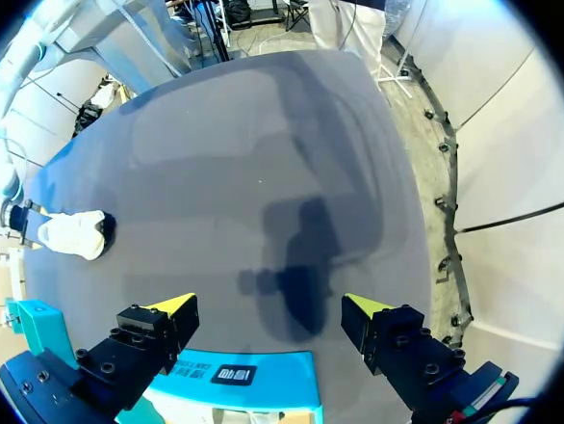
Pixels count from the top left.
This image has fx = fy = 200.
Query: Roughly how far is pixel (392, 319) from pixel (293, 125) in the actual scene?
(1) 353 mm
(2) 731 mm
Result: 1
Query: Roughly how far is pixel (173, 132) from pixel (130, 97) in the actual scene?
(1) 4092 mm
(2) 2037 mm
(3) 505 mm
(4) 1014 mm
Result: 2
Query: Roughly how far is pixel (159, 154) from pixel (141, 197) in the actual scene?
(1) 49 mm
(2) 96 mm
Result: 2
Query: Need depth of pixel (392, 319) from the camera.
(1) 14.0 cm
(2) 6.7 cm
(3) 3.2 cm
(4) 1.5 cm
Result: 2
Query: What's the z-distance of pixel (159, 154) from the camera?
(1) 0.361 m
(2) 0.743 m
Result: 1
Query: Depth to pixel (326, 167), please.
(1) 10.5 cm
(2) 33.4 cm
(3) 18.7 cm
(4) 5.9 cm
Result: 2
